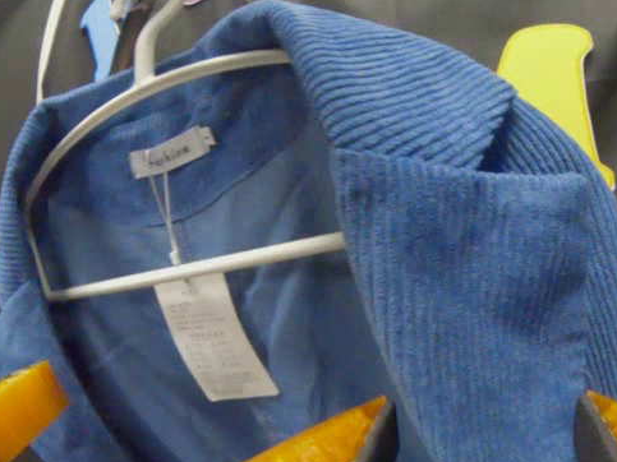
[request] Which one is more distant from the lens: pixel (450,44) or pixel (487,245)?
1: pixel (487,245)
2: pixel (450,44)
[reply] 2: pixel (450,44)
[request] What's the camera depth reading for pixel (544,447)?
1: 21 cm
2: 89 cm
3: 10 cm
4: 43 cm
[reply] 3: 10 cm
[request] From where this photo was taken, how far away is pixel (353,73)?
1: 20 cm
2: 7 cm
3: 11 cm
4: 34 cm
[reply] 3: 11 cm
[request] What is the Euclidean distance between pixel (487,245) and pixel (544,447)?
1: 8 cm
2: 13 cm
[reply] 1: 8 cm
[request] At what distance from the camera does pixel (599,203) appear?
1: 53 cm
2: 12 cm
3: 25 cm
4: 5 cm
[reply] 2: 12 cm
[request] What's the distance from my viewpoint to pixel (443,391)?
1: 10 cm
2: 16 cm
[reply] 1: 10 cm
